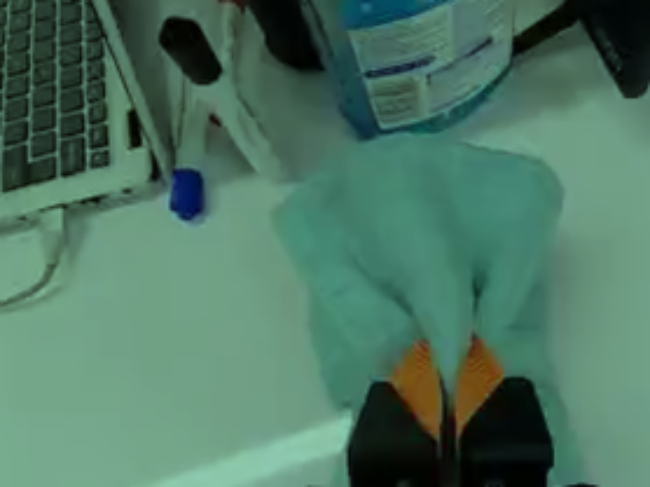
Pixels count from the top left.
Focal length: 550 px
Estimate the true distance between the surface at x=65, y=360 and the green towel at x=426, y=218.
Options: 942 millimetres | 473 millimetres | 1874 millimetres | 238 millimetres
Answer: 238 millimetres
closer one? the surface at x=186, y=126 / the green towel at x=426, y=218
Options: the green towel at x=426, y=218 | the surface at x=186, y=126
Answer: the green towel at x=426, y=218
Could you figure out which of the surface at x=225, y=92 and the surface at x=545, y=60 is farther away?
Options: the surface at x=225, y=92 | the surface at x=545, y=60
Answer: the surface at x=545, y=60
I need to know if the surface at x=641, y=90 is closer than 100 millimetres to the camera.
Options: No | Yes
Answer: No
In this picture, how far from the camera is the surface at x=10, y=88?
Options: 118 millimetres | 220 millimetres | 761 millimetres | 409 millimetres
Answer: 409 millimetres
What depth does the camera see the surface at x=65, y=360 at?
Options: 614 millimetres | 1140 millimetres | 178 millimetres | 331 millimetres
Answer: 331 millimetres
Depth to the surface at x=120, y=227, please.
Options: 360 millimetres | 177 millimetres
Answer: 360 millimetres
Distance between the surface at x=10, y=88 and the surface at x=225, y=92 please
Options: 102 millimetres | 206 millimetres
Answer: 206 millimetres
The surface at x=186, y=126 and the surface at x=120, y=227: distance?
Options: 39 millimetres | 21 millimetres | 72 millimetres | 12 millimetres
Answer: 72 millimetres
